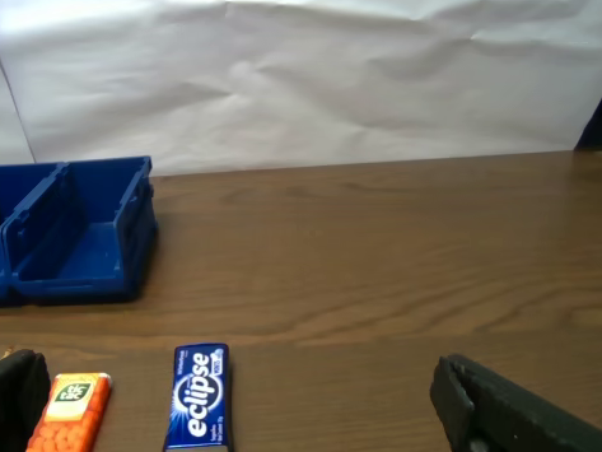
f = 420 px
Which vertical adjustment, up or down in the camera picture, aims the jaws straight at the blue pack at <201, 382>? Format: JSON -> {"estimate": "down"}
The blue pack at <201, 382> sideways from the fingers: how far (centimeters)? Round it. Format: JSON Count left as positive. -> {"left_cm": 3}
